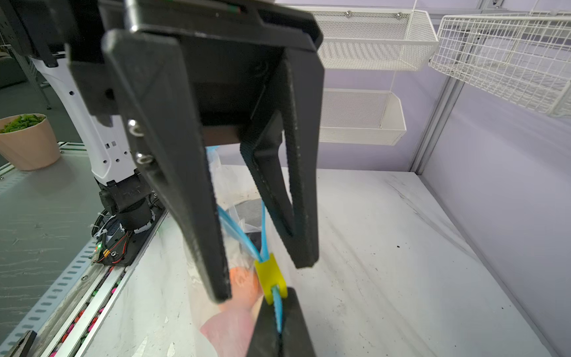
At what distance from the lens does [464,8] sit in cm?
51.7

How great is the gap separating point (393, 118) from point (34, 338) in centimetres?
80.4

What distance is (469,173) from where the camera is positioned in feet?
1.85

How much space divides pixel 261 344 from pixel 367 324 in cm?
38.9

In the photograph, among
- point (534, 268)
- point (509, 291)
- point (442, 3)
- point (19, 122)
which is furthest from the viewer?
point (19, 122)

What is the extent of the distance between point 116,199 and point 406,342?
55.0 cm

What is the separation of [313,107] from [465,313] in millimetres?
498

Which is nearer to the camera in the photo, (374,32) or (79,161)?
(374,32)

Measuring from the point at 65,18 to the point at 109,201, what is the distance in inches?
17.37

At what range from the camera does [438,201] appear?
0.65 meters

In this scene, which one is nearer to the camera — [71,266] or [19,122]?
[71,266]

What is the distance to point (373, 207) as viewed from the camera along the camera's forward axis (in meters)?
0.60

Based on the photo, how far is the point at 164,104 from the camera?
0.203ft

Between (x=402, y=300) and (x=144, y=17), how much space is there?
49.8 cm

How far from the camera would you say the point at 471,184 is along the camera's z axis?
55.7cm

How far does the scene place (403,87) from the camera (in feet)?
2.05

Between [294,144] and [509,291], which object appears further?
[509,291]

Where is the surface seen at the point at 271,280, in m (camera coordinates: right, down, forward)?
(-0.006, 0.036, 0.085)

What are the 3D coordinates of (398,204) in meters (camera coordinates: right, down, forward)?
(0.299, 0.063, 0.607)

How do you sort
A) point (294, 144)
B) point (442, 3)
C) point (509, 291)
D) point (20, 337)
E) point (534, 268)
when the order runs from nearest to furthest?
1. point (294, 144)
2. point (20, 337)
3. point (534, 268)
4. point (509, 291)
5. point (442, 3)

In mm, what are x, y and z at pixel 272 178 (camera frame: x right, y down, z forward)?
(-7, 0, 119)

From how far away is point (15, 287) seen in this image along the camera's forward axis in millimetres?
389

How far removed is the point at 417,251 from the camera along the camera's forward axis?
1.628 ft
